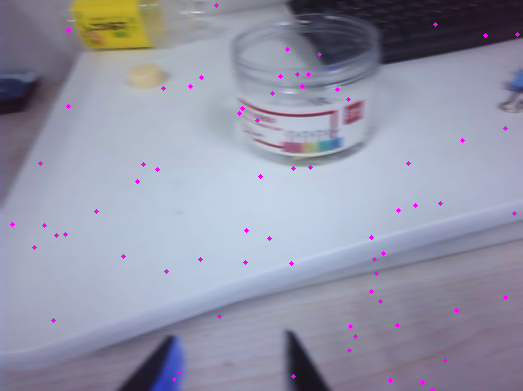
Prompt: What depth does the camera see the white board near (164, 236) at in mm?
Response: Around 220 millimeters.

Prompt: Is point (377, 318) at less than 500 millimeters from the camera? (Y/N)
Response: Y

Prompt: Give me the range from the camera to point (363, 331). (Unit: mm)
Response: About 226 millimeters.

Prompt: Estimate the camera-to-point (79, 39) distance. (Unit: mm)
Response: About 455 millimeters from the camera.

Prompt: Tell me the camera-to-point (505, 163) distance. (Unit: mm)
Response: 238 millimeters.

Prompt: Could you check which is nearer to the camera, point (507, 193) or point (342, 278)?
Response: Closer: point (507, 193)

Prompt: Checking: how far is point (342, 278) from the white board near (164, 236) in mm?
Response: Roughly 121 millimeters.

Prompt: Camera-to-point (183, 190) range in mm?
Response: 250 millimeters, roughly.

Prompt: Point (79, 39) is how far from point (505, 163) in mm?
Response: They're about 471 millimeters apart.

